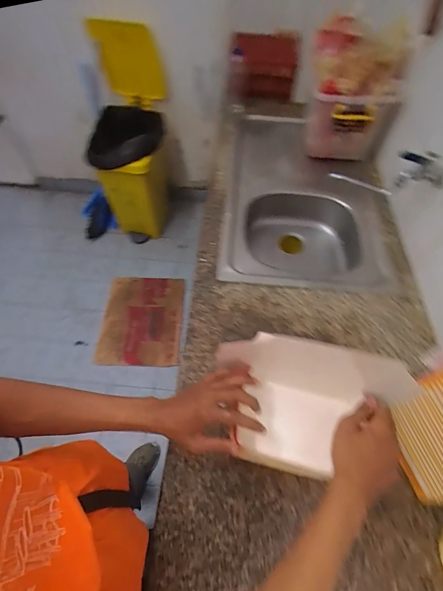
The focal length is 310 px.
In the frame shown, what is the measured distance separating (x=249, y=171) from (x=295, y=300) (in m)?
0.543

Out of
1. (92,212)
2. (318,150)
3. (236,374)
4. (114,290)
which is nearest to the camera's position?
(236,374)

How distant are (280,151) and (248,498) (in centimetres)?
128.3

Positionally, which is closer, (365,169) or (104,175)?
(365,169)

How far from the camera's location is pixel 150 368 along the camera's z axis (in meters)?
1.655

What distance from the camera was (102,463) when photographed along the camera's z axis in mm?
491

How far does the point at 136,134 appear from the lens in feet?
5.553

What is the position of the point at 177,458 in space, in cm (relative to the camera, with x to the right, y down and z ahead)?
(-8.6, 31.8, 60.4)

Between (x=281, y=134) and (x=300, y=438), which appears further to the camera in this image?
(x=281, y=134)

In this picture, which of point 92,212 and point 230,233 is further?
point 92,212

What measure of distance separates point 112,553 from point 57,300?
73.04 inches

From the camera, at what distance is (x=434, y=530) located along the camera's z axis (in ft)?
1.856

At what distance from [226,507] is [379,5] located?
5.548ft

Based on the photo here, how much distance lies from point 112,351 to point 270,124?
136.3 centimetres

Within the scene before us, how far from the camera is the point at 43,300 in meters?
1.970

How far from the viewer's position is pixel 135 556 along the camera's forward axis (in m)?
0.445

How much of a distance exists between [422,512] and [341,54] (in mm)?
1430

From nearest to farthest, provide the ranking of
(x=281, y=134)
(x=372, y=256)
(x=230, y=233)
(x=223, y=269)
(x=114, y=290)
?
(x=223, y=269)
(x=230, y=233)
(x=372, y=256)
(x=281, y=134)
(x=114, y=290)

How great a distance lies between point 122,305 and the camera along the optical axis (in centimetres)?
172.6

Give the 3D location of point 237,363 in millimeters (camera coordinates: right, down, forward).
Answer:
(24, 104, 470)

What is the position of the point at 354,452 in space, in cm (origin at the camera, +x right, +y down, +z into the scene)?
(16.4, 19.4, 38.3)

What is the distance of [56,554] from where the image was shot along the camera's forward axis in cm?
33.1

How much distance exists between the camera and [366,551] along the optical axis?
0.554 meters
